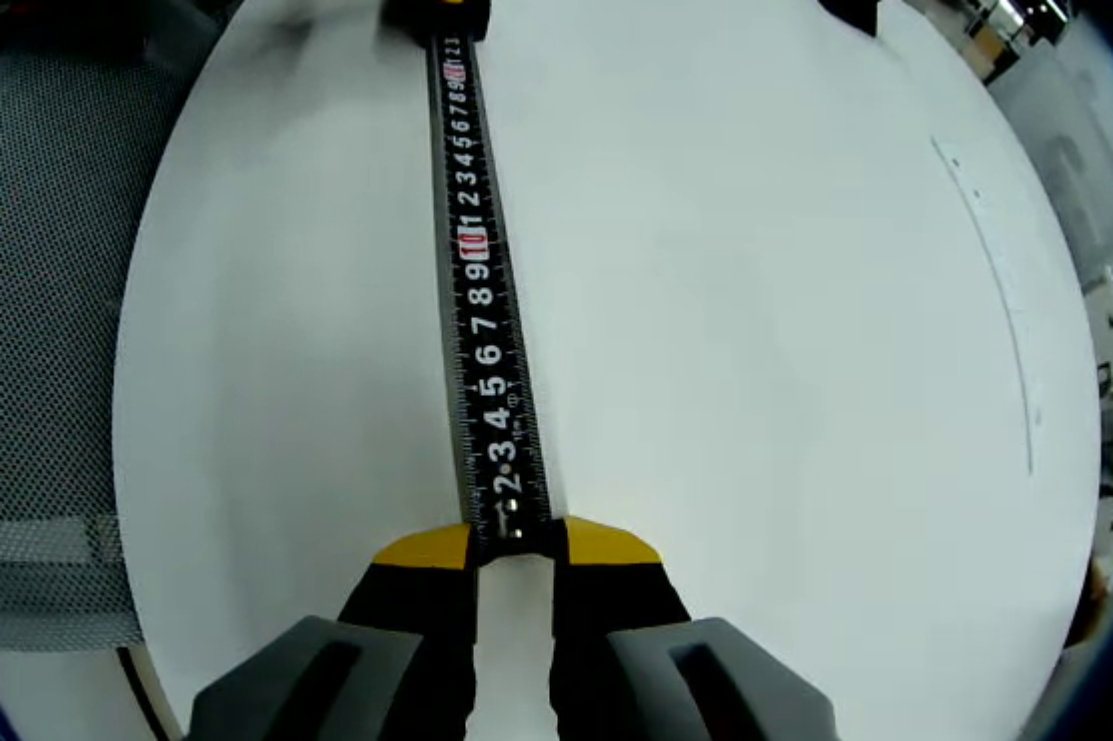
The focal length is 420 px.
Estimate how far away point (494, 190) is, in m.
0.147
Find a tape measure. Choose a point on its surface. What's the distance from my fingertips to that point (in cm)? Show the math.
Where the fingertips would meet: pixel (529, 505), depth ≈ 12.5 cm
Tape measure: pixel (486, 368), depth ≈ 12.0 cm
Ahead = object depth - fingertip depth = 12.0 - 12.5 = -0.5 cm
Right of the fingertips ≈ -1.3 cm
Down from the fingertips ≈ -4.6 cm
Straight-line distance = √(ahead² + right² + down²) = √((-0.5)² + (-1.3)² + (-4.6)²) = 4.8 cm
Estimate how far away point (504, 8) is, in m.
0.209
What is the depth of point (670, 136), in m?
0.178
